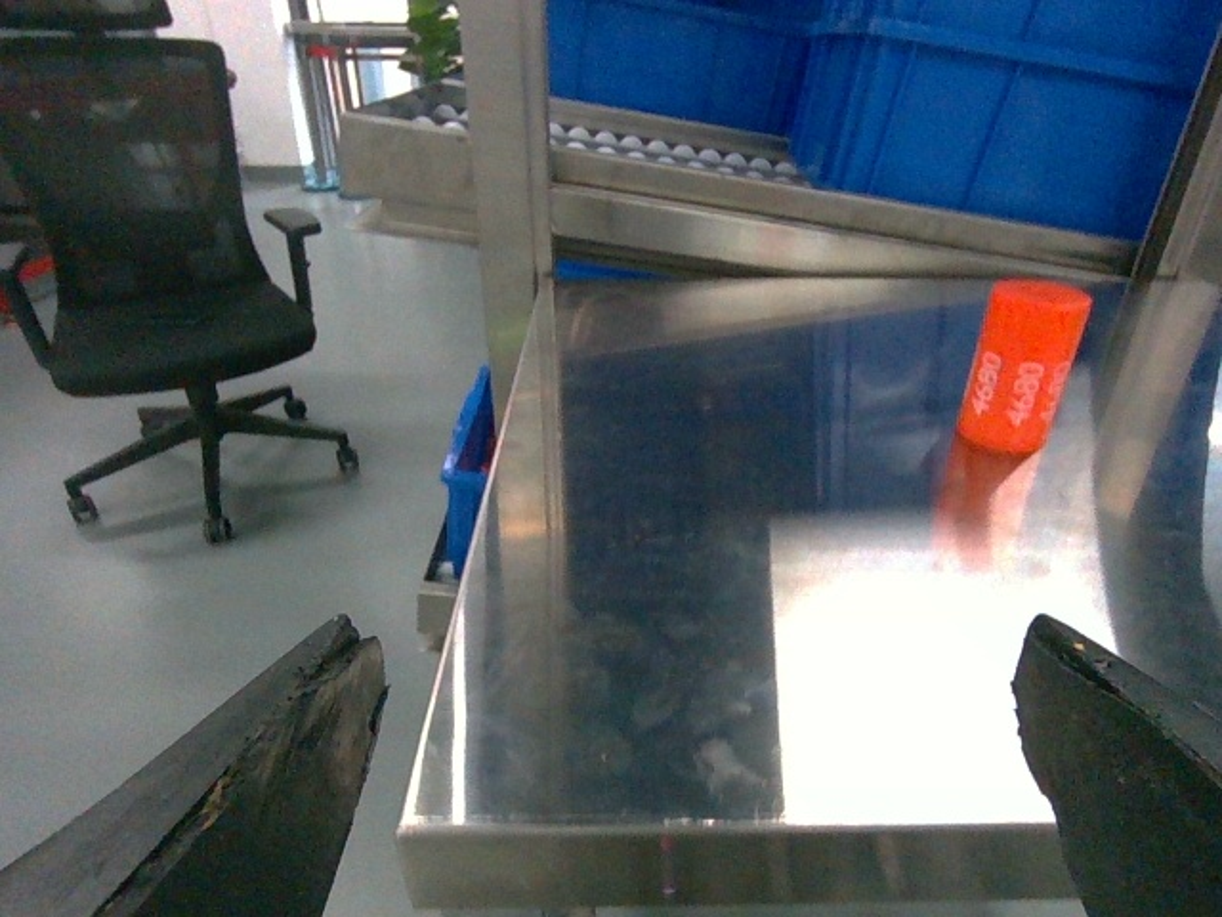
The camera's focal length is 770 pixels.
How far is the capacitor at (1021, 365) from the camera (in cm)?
37.7
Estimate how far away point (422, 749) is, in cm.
24.5
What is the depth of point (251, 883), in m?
0.074
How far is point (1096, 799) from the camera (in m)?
0.083
